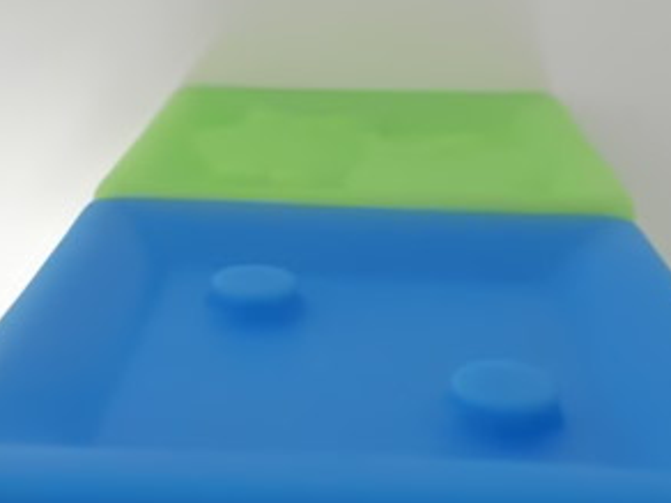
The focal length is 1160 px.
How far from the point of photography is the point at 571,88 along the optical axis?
0.158 meters

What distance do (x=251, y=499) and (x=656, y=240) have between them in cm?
11.1

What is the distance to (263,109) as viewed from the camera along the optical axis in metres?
0.149

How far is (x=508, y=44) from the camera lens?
0.515 feet

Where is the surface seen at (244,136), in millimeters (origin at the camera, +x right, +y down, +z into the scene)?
(-10, -13, 130)

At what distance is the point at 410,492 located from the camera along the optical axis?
0.068 m

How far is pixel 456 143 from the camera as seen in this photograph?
0.131 metres

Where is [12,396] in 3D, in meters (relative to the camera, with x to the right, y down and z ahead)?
(-0.020, 0.009, 0.072)

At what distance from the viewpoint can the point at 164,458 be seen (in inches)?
2.72

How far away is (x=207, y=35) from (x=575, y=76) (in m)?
0.051

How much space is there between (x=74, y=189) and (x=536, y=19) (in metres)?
0.069

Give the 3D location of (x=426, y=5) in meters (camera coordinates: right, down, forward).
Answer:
(0.012, -0.033, 0.156)

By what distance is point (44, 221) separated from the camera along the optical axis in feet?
0.549

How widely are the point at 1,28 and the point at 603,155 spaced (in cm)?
8.4

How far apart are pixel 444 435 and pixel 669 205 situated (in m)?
0.101

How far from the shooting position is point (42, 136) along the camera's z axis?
16.3 centimetres

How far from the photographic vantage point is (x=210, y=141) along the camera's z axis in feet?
0.419
